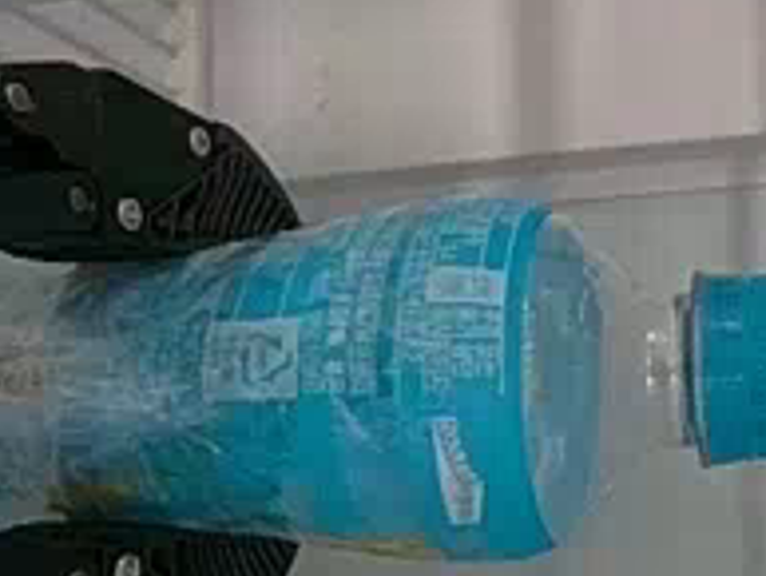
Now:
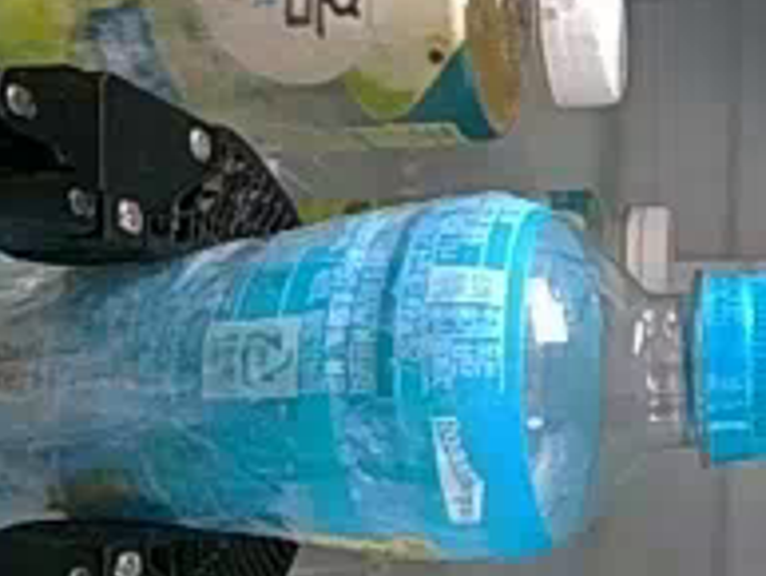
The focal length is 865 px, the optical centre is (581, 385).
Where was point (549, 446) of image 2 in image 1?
moved
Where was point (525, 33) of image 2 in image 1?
out of view
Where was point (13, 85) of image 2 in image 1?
on the gripper
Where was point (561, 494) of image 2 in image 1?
moved
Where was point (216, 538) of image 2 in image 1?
on the gripper
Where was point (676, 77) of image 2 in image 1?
out of view
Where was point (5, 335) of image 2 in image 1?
moved
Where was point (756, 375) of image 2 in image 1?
moved
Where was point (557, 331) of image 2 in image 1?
moved
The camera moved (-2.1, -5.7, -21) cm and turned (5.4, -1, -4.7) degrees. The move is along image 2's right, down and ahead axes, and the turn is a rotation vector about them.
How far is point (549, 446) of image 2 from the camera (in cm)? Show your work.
Match in image 1: it moved, so can't triangulate
Depth ≈ 13.2 cm
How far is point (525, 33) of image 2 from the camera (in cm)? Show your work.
Match in image 1: out of view, so can't triangulate
Depth ≈ 21.7 cm
